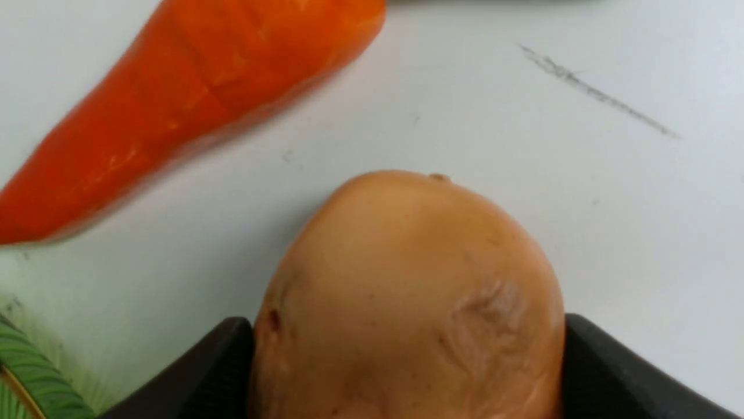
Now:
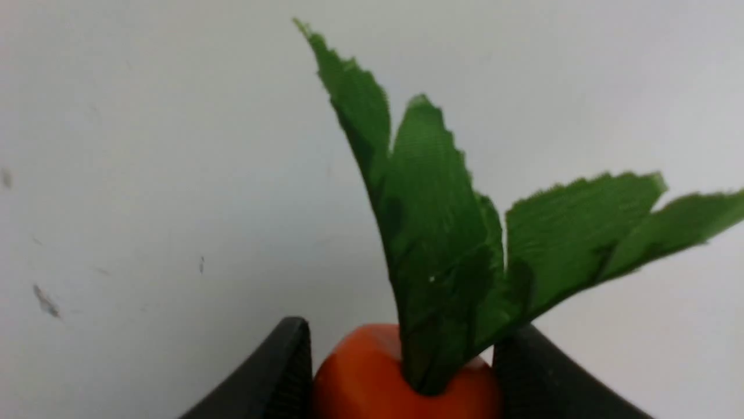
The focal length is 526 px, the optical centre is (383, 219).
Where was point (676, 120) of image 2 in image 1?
out of view
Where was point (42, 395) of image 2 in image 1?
out of view
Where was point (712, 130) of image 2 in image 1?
out of view
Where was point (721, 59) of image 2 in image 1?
out of view
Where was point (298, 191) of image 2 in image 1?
out of view
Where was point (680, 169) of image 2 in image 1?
out of view
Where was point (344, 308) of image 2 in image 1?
out of view
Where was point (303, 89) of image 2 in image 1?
out of view
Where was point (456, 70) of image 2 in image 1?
out of view
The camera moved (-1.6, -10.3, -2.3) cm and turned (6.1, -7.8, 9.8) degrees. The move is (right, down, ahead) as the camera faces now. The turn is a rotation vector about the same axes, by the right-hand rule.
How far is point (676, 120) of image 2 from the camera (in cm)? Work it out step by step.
Match in image 1: out of view, so can't triangulate
Estimated depth ≈ 13.6 cm
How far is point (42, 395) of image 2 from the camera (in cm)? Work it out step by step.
Match in image 1: out of view, so can't triangulate
Estimated depth ≈ 23.0 cm
